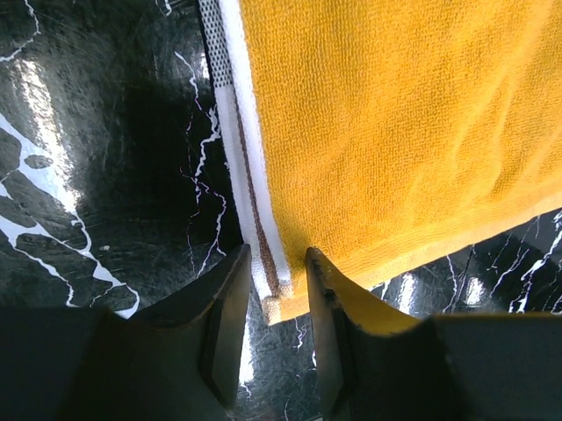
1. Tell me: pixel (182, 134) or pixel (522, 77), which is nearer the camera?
pixel (182, 134)
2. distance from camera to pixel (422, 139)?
148 mm
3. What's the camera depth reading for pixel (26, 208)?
113 mm
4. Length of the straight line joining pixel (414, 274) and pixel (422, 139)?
90 mm
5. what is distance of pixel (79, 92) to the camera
104 mm
